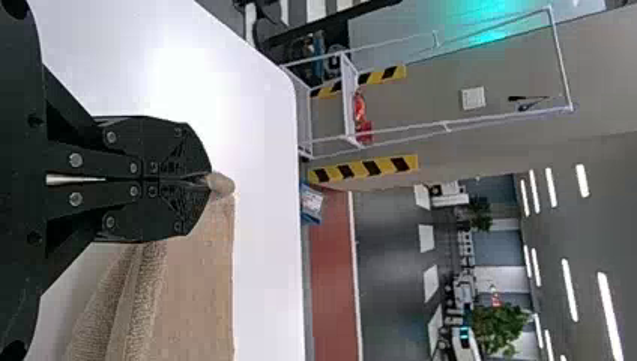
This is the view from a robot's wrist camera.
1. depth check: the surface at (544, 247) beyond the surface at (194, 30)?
yes
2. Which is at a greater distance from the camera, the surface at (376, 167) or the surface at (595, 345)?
surface at (595, 345)
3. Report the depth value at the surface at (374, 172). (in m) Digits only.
2.19
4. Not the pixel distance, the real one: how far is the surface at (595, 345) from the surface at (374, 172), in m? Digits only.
6.47
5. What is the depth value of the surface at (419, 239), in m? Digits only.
6.37
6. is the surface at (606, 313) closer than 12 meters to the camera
yes
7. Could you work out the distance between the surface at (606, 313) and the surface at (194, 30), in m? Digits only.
6.66
